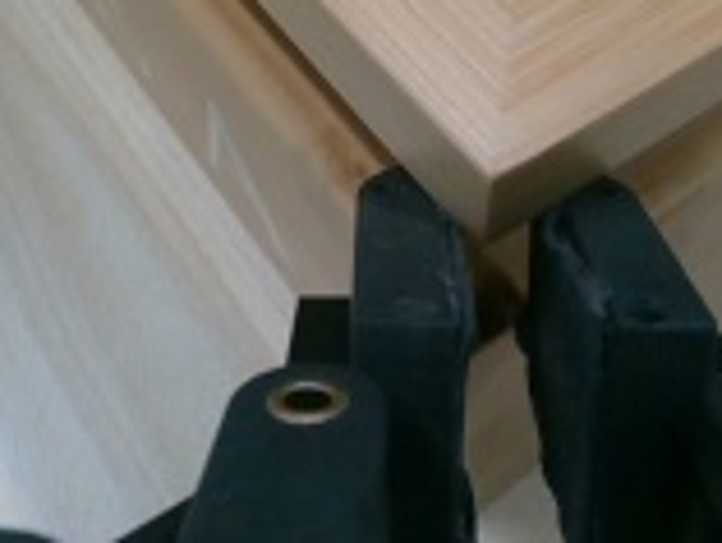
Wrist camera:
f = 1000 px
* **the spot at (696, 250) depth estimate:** 5.2 in
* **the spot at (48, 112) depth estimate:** 8.8 in
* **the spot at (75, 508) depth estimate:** 7.1 in
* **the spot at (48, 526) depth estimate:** 7.1 in
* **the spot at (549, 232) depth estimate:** 3.4 in
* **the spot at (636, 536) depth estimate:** 3.1 in
